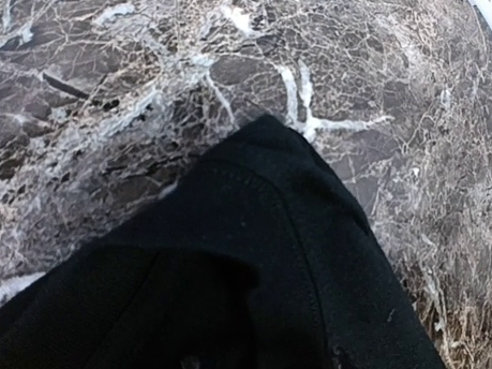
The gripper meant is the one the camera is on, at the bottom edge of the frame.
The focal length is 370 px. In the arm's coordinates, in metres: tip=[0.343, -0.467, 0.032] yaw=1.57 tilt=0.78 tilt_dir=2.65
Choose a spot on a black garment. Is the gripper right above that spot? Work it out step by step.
Black garment: at (246, 303)
Going straight down, the gripper lands at: (251, 359)
Gap right in the image ≈ -0.001 m
Gap up in the image ≈ 0.018 m
Image right, in the arm's axes = (cos(yaw), sin(yaw)) = (cos(1.57), sin(1.57)) = (0.001, 1.000)
Image up, in the arm's axes = (-sin(yaw), cos(yaw)) = (-1.000, 0.001)
Move = gap right · image right + gap up · image up = -0.001 · (0.001, 1.000) + 0.018 · (-1.000, 0.001) = (-0.018, -0.001) m
Target = tip + move = (0.343, -0.467) + (-0.018, -0.001) = (0.325, -0.468) m
Distance to move = √((-0.018)² + (-0.001)²) = 0.018 m
Lined up (within 0.02 m)? 0.018 < 0.02, so yes
